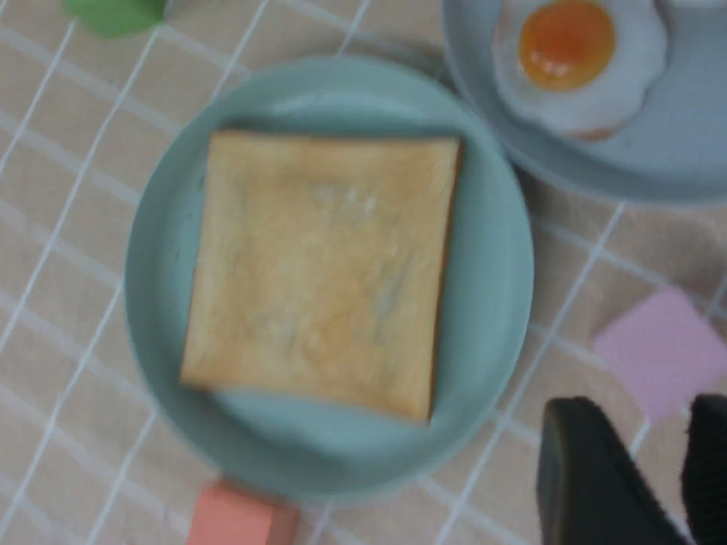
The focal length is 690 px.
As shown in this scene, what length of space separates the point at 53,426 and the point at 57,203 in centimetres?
11.6

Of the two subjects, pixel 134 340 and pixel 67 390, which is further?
pixel 67 390

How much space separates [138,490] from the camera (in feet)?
1.09

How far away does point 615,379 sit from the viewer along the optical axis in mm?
279

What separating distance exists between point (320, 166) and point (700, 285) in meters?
0.17

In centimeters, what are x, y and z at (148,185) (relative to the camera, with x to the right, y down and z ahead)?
(-10.1, -4.1, 32.6)

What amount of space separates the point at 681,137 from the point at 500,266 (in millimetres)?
88

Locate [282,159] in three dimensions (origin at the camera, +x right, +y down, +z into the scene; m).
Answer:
(-0.037, -0.051, 0.311)

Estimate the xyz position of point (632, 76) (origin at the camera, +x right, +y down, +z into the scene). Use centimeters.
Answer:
(10.9, -7.9, 28.0)

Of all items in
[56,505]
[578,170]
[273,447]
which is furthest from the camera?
[56,505]

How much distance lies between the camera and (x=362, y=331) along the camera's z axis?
291 millimetres

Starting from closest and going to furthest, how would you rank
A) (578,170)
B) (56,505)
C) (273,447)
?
(578,170) < (273,447) < (56,505)

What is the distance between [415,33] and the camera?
0.32 metres

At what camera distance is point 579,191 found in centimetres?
27.5

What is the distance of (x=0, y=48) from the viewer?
384 mm

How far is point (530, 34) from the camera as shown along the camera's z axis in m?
0.29

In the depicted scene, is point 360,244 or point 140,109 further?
point 140,109

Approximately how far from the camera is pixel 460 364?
29.3 cm

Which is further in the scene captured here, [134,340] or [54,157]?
[54,157]

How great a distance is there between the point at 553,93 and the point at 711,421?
21.2 cm

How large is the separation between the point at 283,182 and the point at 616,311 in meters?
0.15

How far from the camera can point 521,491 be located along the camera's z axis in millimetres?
284

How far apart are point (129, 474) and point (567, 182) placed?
0.803ft
